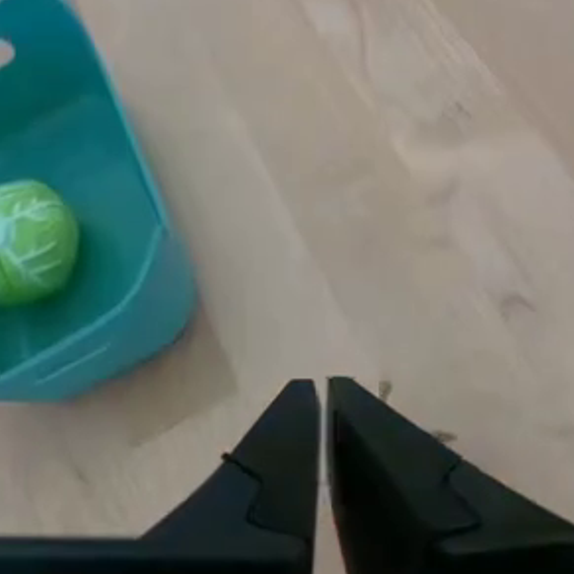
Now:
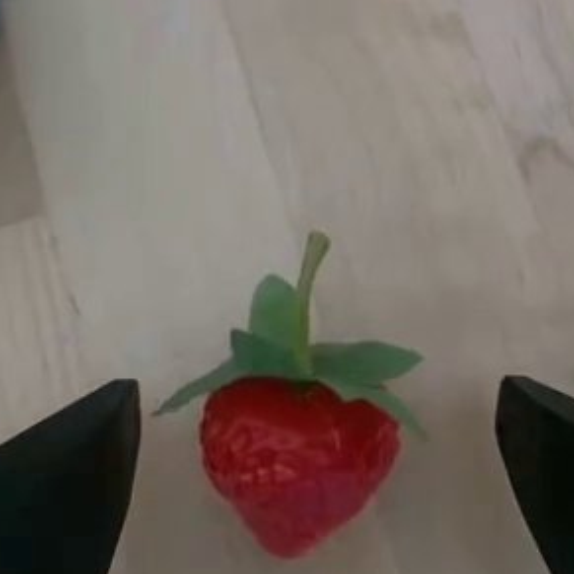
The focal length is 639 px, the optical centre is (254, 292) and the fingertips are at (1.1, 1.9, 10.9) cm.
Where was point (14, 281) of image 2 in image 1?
[227, 430]
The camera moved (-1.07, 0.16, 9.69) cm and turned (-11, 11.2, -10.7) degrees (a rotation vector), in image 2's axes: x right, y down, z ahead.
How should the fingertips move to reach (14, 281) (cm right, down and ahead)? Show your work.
Same point in image 1: (227, 430)
Lens distortion: small
With the camera's turn undone = (227, 430) rotated by (11, -11.2, 10.7) degrees = (87, 289)
Shift in x = 87 − 14 = 73 px
Pixels from centre = 87 − 254 = -167 px
Depth = (focal length × move right − pixels from centre × move ahead) ÷ shift = (639 × (-1.07) − (-167) × 9.69) ÷ 73 = (-683.73 − (-1618.23)) ÷ 73 = 934.5 ÷ 73 = 12.8 cm
Right of the camera = (x − centre x) × depth ÷ focal length = (14 − 254) × 12.8 ÷ 639 = -4.8 cm
Down from the camera = (y − centre y) × depth ÷ focal length = (281 − 292) × 12.8 ÷ 639 = -0.2 cm
Offset = (right, down, depth) − fingertips = (-4.8, -0.2, 12.8) − (1.1, 1.9, 10.9) = (-5.9, -2.1, 1.9) cm
Would closing now pinch that exact spot? no
